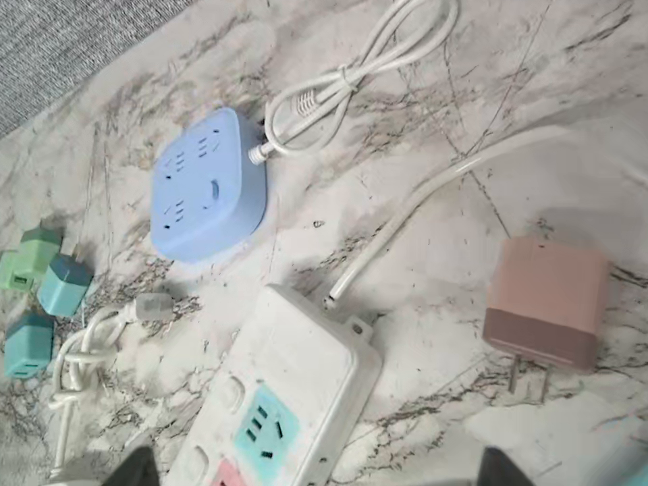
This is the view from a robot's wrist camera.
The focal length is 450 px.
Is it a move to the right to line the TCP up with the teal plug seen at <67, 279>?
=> No
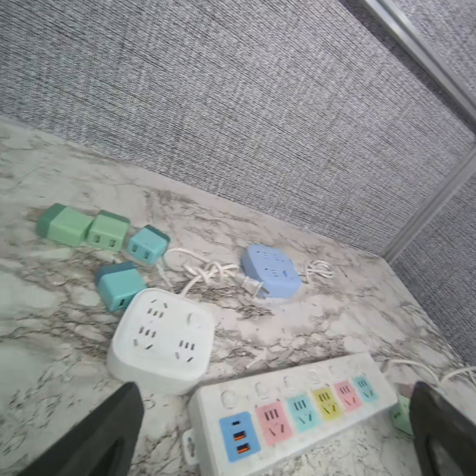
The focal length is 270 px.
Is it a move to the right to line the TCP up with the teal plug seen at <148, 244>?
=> No
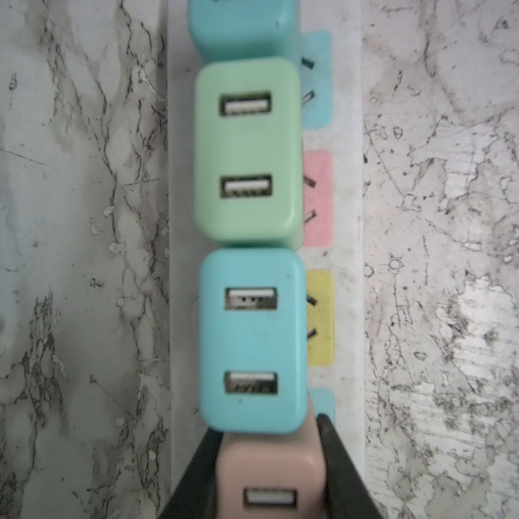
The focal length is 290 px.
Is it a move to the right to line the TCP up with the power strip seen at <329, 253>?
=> Yes
